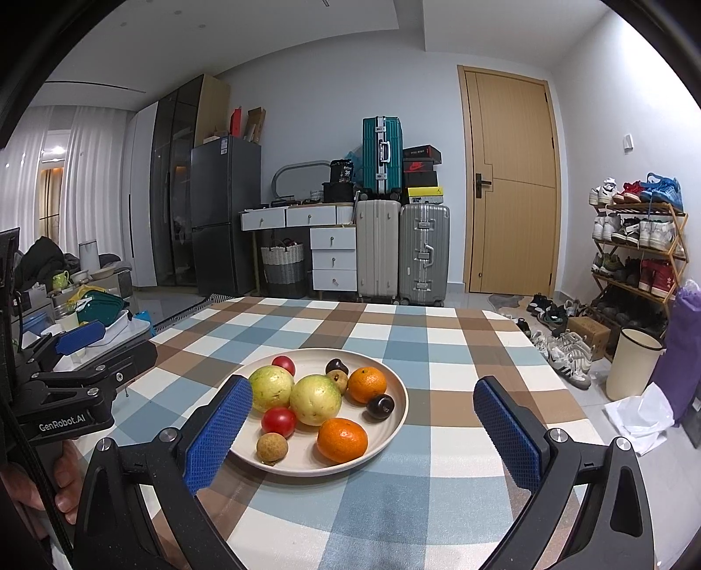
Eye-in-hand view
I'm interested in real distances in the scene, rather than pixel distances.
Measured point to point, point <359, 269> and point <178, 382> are 1.67 m apart.
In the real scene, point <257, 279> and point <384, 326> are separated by 2.00 m, point to point.
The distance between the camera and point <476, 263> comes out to 2.16 m.
